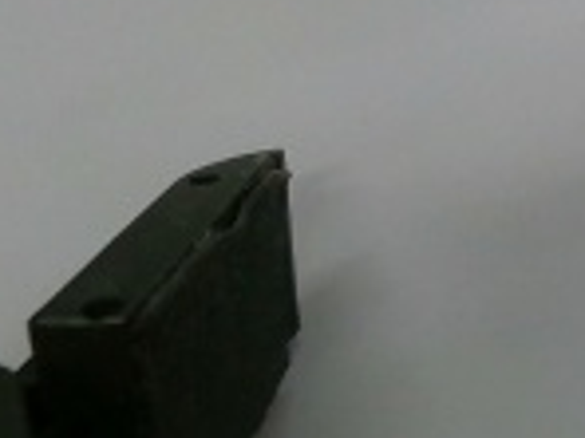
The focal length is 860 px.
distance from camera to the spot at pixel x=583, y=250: 112 millimeters
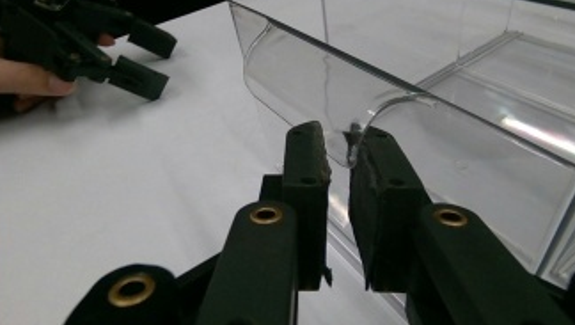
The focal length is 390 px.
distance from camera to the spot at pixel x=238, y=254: 62 millimeters
